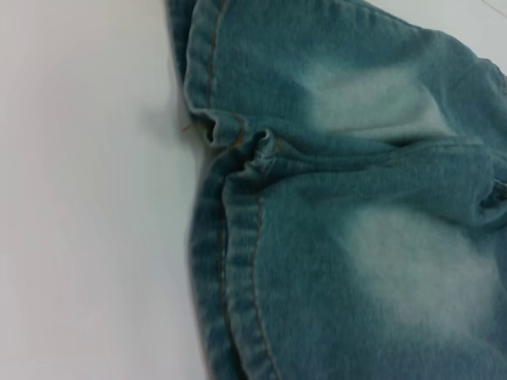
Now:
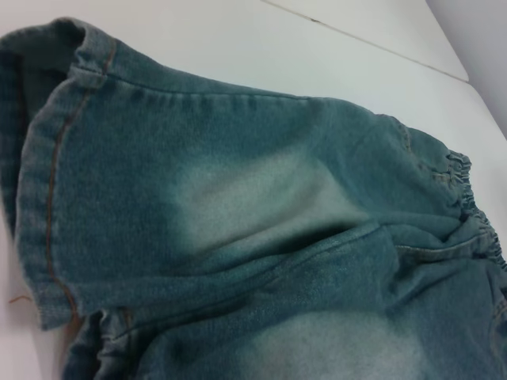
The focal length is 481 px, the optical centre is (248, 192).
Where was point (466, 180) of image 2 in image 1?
out of view
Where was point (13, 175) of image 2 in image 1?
[183, 32]
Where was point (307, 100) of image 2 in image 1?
[418, 29]
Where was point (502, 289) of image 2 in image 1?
out of view
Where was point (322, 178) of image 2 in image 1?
[426, 101]
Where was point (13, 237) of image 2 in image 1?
[182, 81]
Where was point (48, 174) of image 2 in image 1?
[210, 37]
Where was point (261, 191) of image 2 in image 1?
[374, 97]
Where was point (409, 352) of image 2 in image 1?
[488, 271]
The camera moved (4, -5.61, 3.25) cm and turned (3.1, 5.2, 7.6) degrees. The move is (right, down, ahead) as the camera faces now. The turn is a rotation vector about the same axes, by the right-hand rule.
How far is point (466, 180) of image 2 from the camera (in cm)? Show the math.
In image 1: out of view, so can't triangulate
Depth by eye: about 53.6 cm
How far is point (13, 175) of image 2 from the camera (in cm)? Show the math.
In image 1: (183, 32)
Lens distortion: small
With the camera's turn undone = (183, 32) rotated by (-3.1, -5.2, -7.6) degrees = (120, 71)
Disparity in x = 120 - 13 = 107 px
Pixels from centre = 120 - 248 = -128 px
Depth = (focal length * move right - pixels from centre * move ahead) / disparity = (481 * 4 - (-128) * 3.25) / 107 = (1924 - (-416)) / 107 = 2340 / 107 = 21.9 cm
